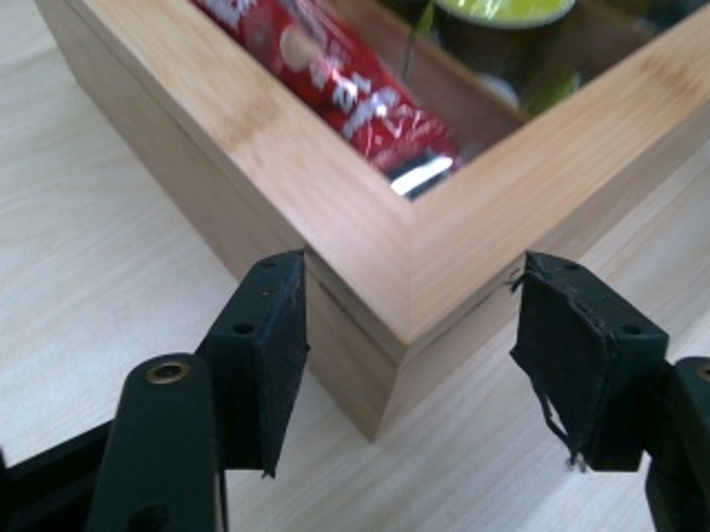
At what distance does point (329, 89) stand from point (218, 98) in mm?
32

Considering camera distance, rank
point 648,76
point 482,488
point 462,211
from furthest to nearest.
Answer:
point 482,488, point 648,76, point 462,211

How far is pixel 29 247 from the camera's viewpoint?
0.640ft

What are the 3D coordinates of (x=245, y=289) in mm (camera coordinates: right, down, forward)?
(-19, 4, 83)

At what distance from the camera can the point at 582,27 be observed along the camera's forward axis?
0.575ft

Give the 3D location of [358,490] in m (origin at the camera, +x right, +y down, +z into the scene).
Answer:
(0.001, 0.071, 0.152)

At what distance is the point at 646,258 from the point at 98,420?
22.3 cm

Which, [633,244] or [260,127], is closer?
[260,127]

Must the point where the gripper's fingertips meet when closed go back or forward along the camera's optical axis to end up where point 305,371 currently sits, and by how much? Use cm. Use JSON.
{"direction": "forward", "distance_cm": 6.1}

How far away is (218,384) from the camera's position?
2.89 inches

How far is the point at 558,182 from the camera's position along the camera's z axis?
109mm

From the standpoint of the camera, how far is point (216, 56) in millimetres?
126

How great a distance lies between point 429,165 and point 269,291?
0.222ft

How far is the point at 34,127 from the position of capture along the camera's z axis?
229mm

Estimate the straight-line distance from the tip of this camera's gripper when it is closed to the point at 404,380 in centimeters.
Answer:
2.1

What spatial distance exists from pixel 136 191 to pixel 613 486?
0.216m

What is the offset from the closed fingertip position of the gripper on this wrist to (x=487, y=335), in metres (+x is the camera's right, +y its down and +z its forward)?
(0.030, 0.017, 0.050)

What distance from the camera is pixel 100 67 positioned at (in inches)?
6.80

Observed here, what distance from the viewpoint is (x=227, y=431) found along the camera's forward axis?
7.5cm

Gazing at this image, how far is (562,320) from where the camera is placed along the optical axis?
3.11 inches

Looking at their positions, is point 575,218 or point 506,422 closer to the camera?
point 575,218

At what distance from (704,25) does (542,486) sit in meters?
0.155

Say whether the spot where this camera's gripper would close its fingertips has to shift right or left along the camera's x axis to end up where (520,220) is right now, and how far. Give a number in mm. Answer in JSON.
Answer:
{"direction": "right", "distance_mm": 21}

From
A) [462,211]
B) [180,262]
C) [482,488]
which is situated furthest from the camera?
[180,262]

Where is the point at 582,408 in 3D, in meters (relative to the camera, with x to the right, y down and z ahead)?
(0.036, 0.023, 0.075)

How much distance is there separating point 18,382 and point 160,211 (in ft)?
0.266

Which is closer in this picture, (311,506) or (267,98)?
(267,98)
